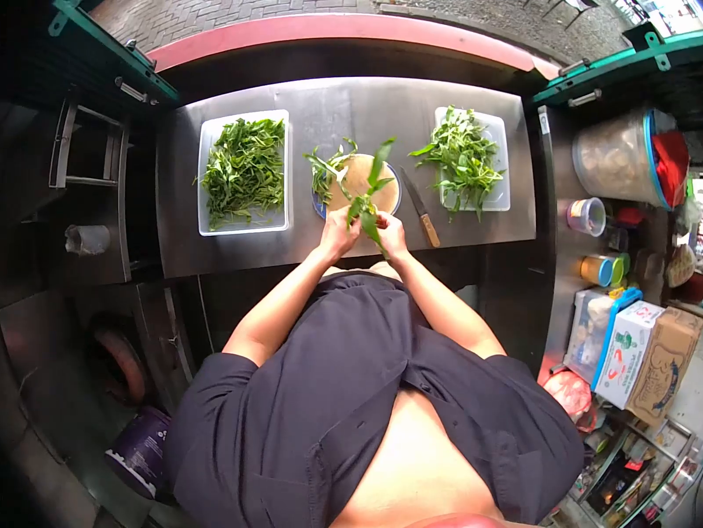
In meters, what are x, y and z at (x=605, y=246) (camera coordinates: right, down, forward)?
(1.194, -0.084, 0.853)

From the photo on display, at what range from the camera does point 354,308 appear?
417 mm

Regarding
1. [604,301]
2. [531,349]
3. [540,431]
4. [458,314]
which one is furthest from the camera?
[531,349]

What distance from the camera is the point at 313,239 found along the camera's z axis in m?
0.82

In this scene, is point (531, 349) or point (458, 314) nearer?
point (458, 314)

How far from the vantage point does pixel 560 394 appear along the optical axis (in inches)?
34.03

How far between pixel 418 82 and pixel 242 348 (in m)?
0.90

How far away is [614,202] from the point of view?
741 millimetres

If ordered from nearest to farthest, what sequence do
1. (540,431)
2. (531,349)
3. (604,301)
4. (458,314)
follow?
1. (540,431)
2. (458,314)
3. (604,301)
4. (531,349)

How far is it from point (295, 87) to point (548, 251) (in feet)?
3.69

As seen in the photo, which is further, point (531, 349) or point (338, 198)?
point (531, 349)

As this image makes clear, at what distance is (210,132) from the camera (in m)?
0.69

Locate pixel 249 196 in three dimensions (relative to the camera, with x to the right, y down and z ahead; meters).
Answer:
(-0.307, -0.199, 0.749)

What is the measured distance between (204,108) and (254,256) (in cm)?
53.7

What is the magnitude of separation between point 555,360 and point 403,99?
128.5 cm

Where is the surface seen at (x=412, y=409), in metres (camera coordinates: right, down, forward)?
(0.053, 0.132, 0.215)

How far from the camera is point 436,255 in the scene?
1306 mm

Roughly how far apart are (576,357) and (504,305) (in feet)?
1.70

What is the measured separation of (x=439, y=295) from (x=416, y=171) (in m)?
0.47

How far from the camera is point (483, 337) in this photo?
0.44m

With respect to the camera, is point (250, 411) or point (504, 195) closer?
point (250, 411)

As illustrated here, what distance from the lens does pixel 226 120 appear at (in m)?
0.69

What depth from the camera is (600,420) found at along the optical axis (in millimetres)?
819
